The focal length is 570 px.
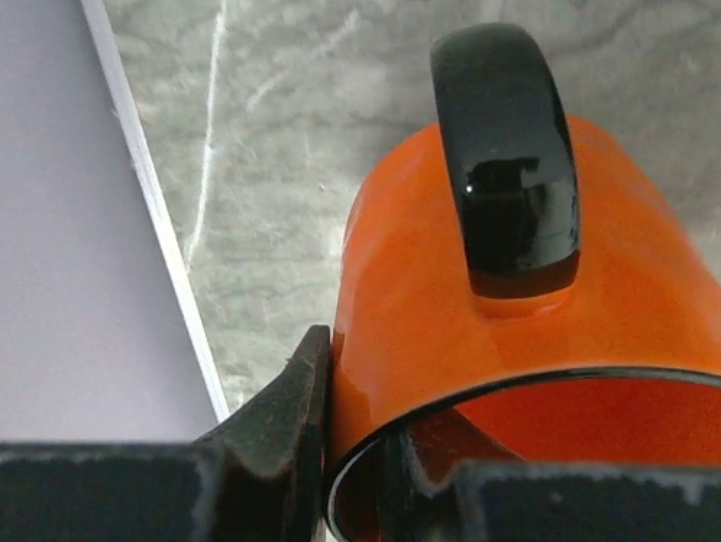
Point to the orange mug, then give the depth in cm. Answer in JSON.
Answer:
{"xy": [537, 352], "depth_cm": 8.1}

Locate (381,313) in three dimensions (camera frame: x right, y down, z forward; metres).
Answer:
(0.004, 0.008, 0.101)

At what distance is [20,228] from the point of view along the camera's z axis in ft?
0.624

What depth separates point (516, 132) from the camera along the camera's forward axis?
0.249 ft

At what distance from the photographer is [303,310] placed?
218mm

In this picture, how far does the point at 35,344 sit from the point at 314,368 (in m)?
0.144

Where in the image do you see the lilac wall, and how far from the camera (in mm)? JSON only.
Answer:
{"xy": [2, 207], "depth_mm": 183}

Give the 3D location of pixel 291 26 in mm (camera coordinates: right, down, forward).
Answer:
(-19, -69, 160)

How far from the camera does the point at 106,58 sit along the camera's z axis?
7.52 inches

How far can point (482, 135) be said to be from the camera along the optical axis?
0.249ft

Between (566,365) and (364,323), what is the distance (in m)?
0.038

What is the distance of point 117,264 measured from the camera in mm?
232

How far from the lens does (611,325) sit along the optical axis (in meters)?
0.082

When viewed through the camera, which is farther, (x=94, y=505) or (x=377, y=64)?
(x=377, y=64)

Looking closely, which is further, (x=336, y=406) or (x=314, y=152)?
(x=314, y=152)

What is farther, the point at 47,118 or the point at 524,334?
the point at 47,118

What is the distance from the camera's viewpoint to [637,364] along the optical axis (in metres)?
0.078

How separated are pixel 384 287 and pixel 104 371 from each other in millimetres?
172

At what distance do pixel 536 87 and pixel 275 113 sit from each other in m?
0.113
